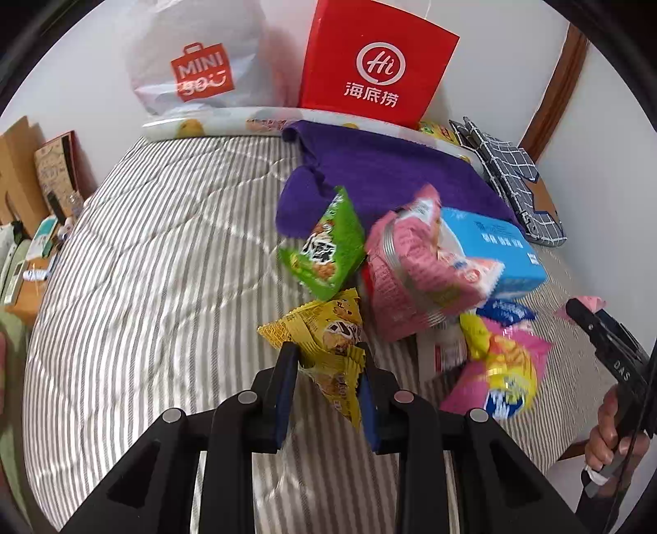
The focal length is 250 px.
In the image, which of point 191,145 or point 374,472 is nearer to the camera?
point 374,472

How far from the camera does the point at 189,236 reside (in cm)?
20.7

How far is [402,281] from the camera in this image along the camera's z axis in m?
0.141

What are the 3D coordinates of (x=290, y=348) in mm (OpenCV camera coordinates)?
(-15, 29, 112)

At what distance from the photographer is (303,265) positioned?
0.176 metres

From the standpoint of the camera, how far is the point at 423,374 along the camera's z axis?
0.176 meters

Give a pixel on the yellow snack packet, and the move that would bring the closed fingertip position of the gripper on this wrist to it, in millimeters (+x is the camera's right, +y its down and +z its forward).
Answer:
(328, 349), offset (2, -6, -18)

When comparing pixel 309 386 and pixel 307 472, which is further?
pixel 309 386

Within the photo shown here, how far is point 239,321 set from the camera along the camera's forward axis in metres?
0.173

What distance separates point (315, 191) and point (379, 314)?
122 millimetres

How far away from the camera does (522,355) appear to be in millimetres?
137

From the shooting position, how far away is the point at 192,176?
25.7 cm

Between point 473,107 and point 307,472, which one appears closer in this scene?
point 307,472

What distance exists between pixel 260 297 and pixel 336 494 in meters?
0.151

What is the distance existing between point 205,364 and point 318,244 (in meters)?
0.113

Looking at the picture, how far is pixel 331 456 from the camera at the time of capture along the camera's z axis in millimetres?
134

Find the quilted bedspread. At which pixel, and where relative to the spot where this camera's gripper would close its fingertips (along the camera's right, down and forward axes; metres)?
(143, 287), offset (-0.147, -0.033, 0.038)

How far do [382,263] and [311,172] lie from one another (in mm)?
135

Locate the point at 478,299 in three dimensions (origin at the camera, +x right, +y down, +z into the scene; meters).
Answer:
(0.088, 0.008, 0.125)
